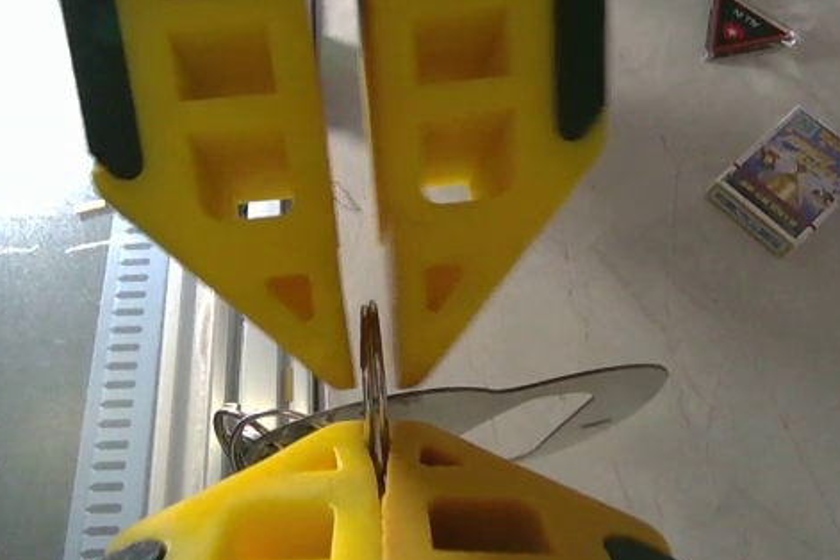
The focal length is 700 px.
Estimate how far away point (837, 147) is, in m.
0.438
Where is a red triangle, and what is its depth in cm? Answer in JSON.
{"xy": [741, 29], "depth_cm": 50.0}
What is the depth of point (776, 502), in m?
0.366
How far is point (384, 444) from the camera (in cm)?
8.3
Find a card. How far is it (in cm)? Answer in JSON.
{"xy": [803, 168], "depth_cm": 43.3}
